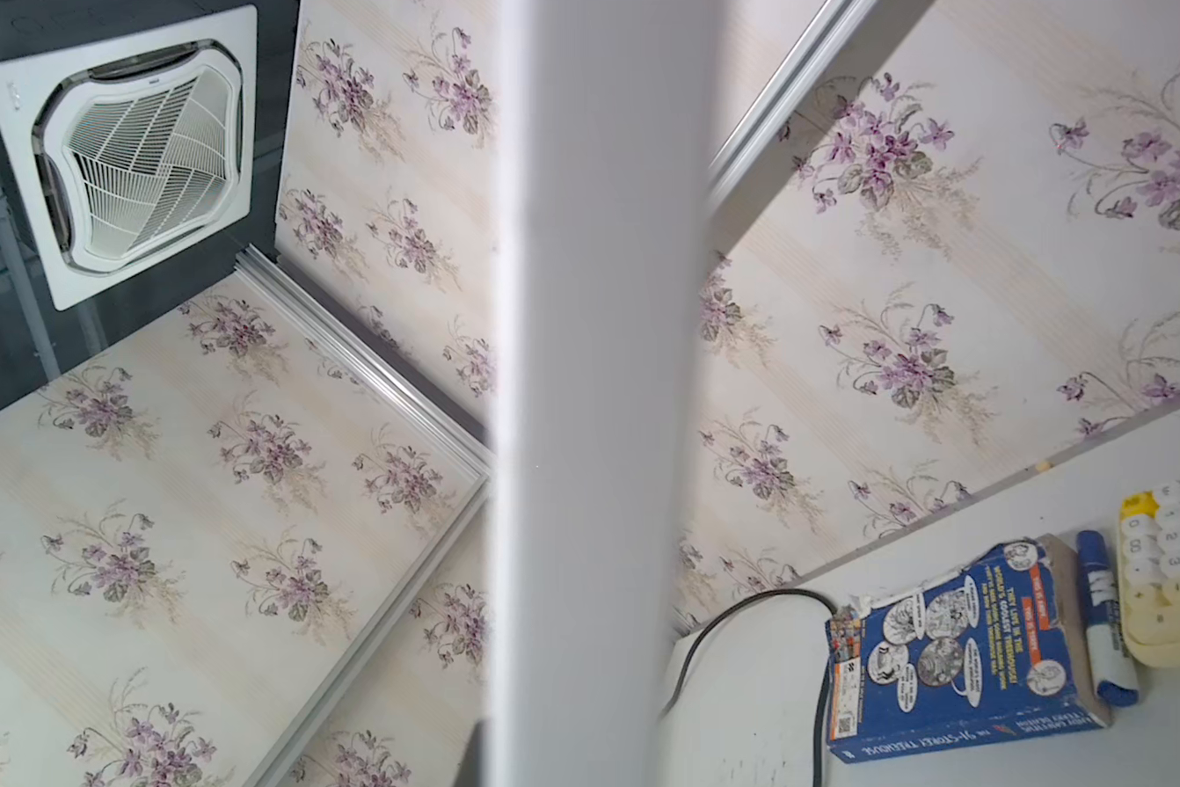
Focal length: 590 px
how long is the blue box actually, not in the image
(Unit: cm) No need to be exact. Number only.
19
